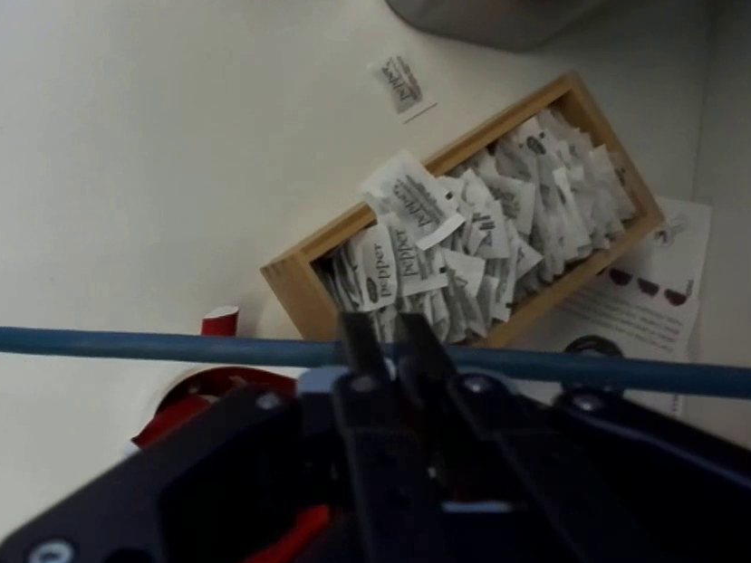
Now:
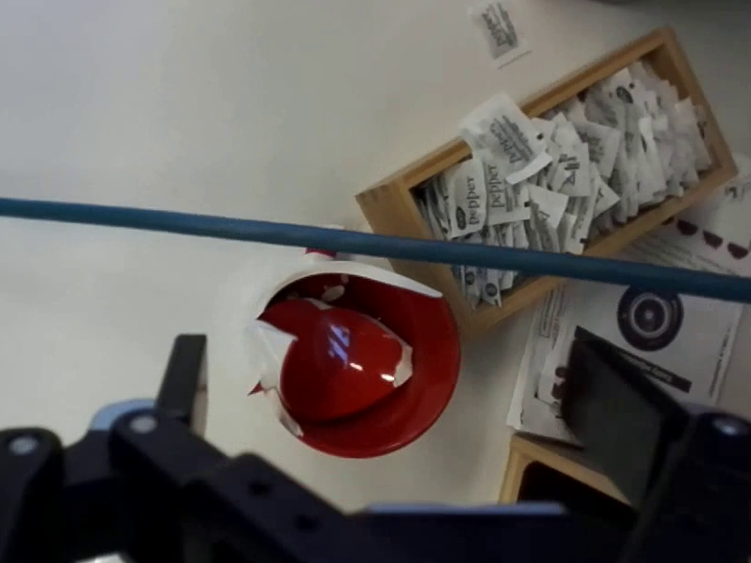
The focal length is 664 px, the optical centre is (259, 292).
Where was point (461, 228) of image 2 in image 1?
[373, 301]
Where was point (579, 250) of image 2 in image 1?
[505, 316]
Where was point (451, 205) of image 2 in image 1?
[361, 276]
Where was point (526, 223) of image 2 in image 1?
[444, 290]
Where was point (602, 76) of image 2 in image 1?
[510, 127]
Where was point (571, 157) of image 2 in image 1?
[484, 215]
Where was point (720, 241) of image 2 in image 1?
[656, 288]
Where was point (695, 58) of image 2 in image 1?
[607, 101]
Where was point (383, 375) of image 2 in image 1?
hidden
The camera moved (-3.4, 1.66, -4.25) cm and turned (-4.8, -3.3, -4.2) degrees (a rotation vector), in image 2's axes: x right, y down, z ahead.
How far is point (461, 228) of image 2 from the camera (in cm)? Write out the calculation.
Match in image 1: (373, 301)
Lens distortion: small
Without the rotation = (373, 301) rotated by (4.8, 3.3, 4.2) degrees = (414, 255)
Disparity in x = 414 − 461 = -47 px
Pixels from centre = 414 − 259 = 155 px
Depth = (focal length × move right − pixels from centre × move ahead) / disparity = (664 × (-3.4) − 155 × (-4.25)) / (-47) = (-2257.6 − (-658.75)) / (-47) = -1598.85 / (-47) = 34.0 cm
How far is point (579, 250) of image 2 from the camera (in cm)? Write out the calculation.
Match in image 1: (505, 316)
Lens distortion: small
Without the rotation = (505, 316) rotated by (4.8, 3.3, 4.2) degrees = (549, 280)
Disparity in x = 549 − 579 = -30 px
Pixels from centre = 549 − 259 = 290 px
Depth = (focal length × move right − pixels from centre × move ahead) / disparity = (664 × (-3.4) − 290 × (-4.25)) / (-30) = (-2257.6 − (-1232.5)) / (-30) = -1025.1 / (-30) = 34.2 cm
